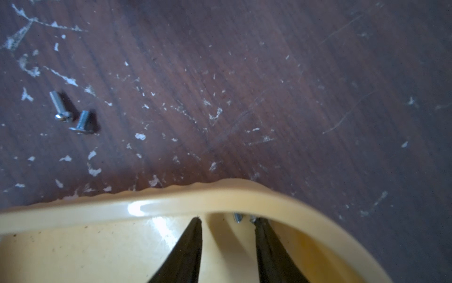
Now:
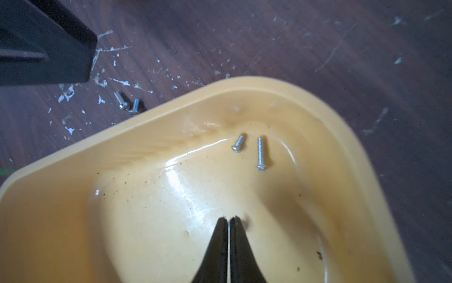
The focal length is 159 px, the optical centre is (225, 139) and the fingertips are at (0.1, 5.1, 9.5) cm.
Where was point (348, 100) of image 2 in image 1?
[350, 175]
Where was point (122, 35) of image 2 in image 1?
[75, 10]
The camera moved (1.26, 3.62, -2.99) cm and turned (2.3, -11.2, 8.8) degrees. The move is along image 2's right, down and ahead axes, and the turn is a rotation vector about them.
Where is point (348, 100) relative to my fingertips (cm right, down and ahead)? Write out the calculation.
Match in image 1: (350, 175)
Lens distortion: small
Without the rotation = (350, 175) rotated by (-2.3, 11.2, -8.8) degrees = (418, 163)
Shift in x = 418 - 348 = 70 px
Pixels from centre = 418 - 225 = 193 px
Depth = (focal length · move right - pixels from centre · move ahead) / shift = (159 · 1.26 - 193 · (-2.99)) / 70 = (200.34 - (-577.07)) / 70 = 777.41 / 70 = 11.1 cm
Right of the camera ≈ 8.6 cm
Down from the camera ≈ -2.5 cm
Offset = (right, down, depth) - fingertips = (8.6, -2.5, 11.1) - (0.1, 5.1, 9.5) = (8.5, -7.6, 1.6) cm
Would closing now pinch that exact spot? no
